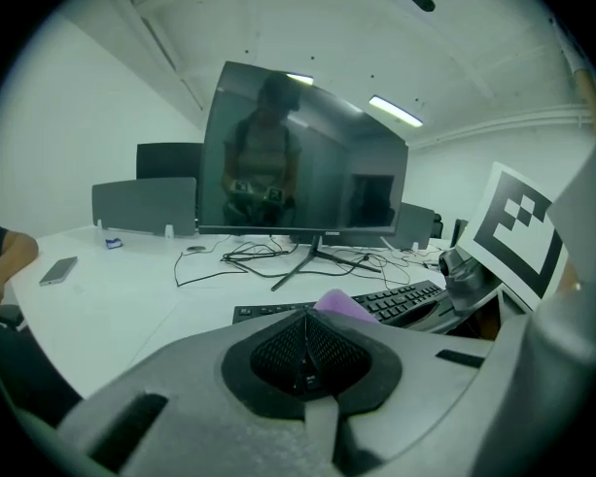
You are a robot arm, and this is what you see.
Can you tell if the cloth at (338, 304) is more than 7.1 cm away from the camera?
yep
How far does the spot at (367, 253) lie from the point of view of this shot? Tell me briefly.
About 58.2 cm.
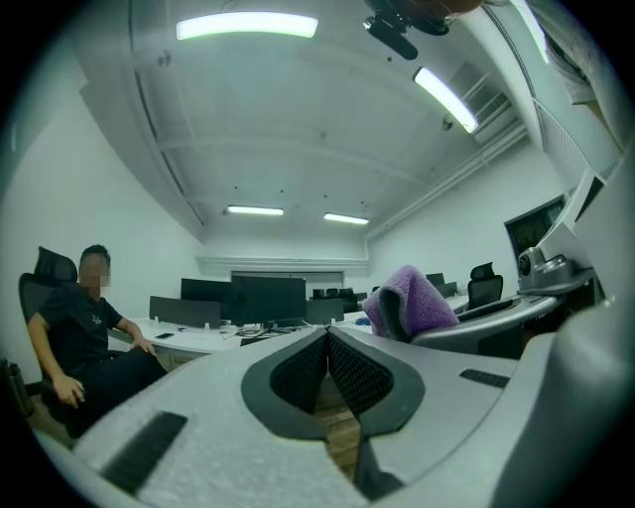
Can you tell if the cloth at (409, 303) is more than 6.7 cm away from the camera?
yep
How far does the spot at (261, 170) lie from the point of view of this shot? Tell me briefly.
About 272.2 cm.
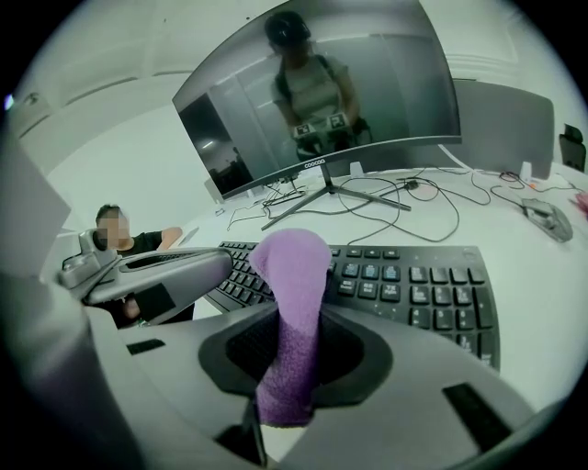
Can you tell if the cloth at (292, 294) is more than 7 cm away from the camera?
yep
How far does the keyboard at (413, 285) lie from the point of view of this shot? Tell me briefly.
About 9.2 cm.
